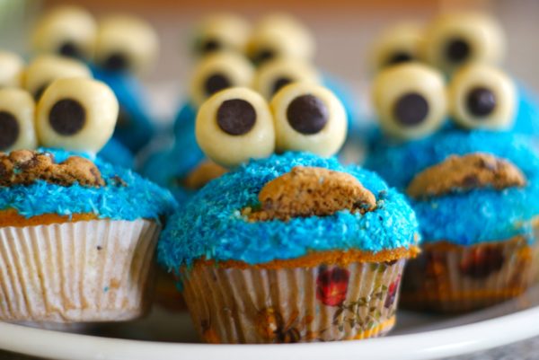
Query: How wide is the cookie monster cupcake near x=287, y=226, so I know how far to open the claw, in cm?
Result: 7.1 cm
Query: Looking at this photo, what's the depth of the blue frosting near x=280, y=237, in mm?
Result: 306 mm
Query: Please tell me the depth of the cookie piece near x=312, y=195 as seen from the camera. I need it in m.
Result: 0.311 m
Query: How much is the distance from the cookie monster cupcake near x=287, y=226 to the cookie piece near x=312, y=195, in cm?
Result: 1.1 cm
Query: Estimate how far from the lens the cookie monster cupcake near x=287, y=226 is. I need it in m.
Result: 0.307 m
